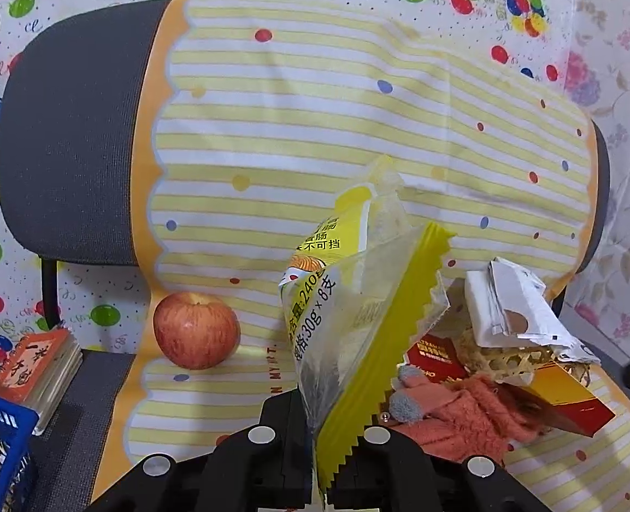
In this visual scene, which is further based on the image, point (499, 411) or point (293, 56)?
point (293, 56)

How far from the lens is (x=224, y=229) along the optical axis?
11.27 inches

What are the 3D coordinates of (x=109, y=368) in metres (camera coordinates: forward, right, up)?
(0.267, -0.198, -0.104)

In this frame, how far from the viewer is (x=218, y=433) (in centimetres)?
22.4

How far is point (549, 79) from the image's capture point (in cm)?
53.6

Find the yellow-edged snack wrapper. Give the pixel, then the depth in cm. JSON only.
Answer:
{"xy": [357, 328], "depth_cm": 6.7}

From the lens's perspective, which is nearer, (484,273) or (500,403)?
(500,403)

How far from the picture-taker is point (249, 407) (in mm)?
251

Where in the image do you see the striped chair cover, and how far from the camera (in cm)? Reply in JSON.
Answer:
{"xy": [313, 131], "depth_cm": 27.0}

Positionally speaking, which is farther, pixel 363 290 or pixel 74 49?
pixel 74 49

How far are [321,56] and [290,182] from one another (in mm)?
120

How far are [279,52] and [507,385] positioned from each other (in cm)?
32.4

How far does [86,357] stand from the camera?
0.27 meters

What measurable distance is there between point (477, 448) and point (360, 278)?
0.710ft

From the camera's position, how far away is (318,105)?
267 millimetres

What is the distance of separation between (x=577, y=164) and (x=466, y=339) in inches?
12.18

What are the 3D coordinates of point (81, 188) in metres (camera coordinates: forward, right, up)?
(0.251, -0.213, 0.066)

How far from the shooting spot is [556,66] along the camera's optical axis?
0.53 m

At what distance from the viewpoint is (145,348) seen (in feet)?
1.00
